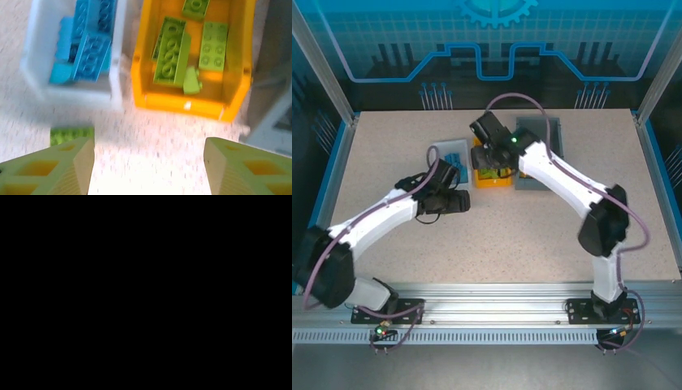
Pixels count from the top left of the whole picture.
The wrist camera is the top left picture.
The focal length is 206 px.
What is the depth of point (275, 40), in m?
0.232
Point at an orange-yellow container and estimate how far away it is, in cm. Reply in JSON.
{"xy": [186, 103], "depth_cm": 24.1}
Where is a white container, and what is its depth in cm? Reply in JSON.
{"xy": [83, 92], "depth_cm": 25.7}
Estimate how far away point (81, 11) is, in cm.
28.3
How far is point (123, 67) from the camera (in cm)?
23.0
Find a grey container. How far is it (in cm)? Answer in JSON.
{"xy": [281, 75], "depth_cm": 18.3}
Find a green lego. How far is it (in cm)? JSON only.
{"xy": [72, 133], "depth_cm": 28.6}
